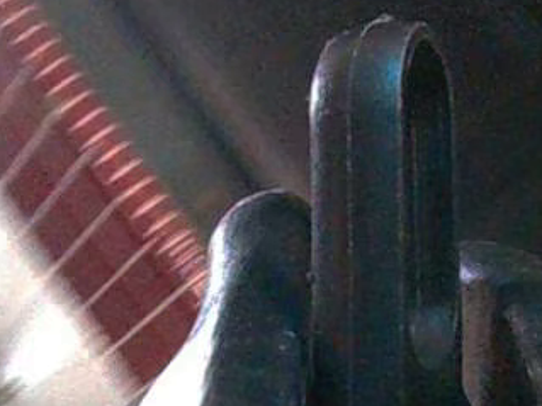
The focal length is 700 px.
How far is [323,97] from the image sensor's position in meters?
0.07

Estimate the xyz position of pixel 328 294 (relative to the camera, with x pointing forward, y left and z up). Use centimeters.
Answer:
(6.8, -0.6, -0.9)

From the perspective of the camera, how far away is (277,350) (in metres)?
0.07

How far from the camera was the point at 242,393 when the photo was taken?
6.3cm

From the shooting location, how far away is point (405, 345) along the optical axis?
0.214 feet

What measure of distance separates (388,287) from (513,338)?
0.046 ft

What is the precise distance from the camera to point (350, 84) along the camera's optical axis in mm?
73

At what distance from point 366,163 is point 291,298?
0.02 meters

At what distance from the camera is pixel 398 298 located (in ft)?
0.22

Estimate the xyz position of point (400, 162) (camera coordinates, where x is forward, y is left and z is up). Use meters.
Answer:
(0.069, -0.013, 0.004)

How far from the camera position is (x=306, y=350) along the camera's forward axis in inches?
2.74

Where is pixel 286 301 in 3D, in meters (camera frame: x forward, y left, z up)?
(0.072, -0.002, -0.010)

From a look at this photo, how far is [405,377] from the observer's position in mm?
64

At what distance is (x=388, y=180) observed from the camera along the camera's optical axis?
69 millimetres
